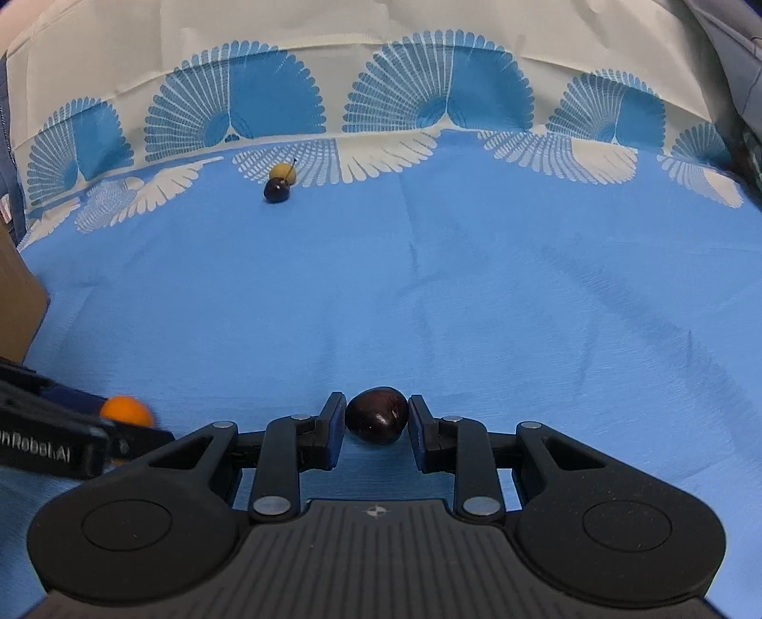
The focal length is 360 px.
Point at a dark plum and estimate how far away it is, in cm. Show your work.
Position in the image: (376, 413)
Edge pixels: (351, 400), (404, 427)
Size in the image = sqrt((404 - 351)**2 + (427 - 400)**2) = 59 px
Real size ~ 2.4 cm
Distance from the camera = focal length * real size / size in the image = 360 * 2.4 / 59 = 14.6 cm
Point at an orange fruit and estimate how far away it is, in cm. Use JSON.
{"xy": [125, 409], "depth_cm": 15.0}
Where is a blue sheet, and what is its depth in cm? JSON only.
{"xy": [506, 293], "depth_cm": 22.9}
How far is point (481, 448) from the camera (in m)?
0.08
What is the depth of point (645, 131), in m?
0.42
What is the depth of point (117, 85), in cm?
33.5
